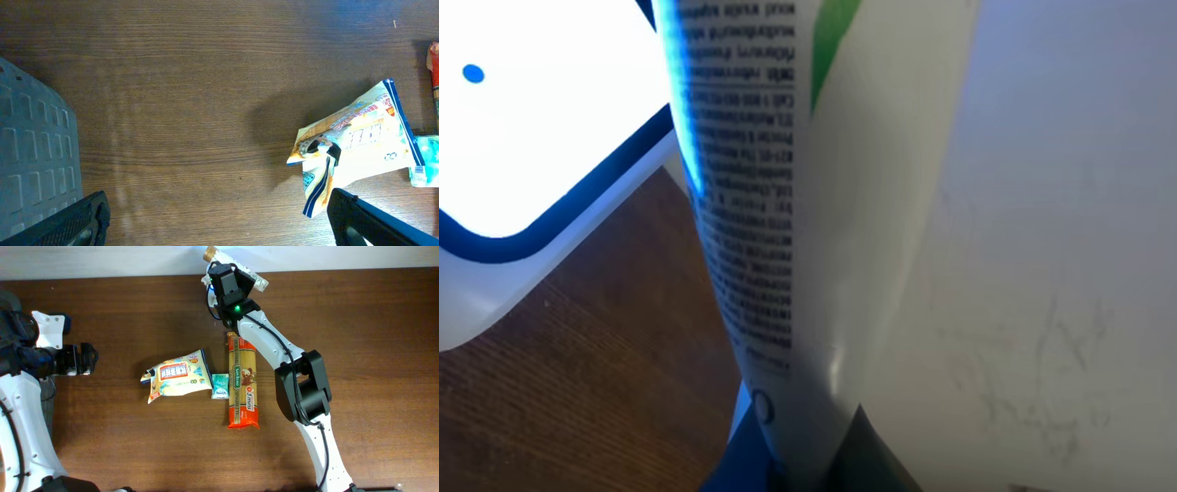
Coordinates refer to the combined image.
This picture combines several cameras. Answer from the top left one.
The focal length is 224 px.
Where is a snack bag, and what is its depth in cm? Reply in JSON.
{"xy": [356, 147], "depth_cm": 29.9}
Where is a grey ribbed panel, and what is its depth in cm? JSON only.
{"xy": [34, 157], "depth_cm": 20.8}
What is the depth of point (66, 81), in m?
0.317
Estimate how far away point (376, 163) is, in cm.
31.2
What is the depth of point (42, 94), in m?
0.244
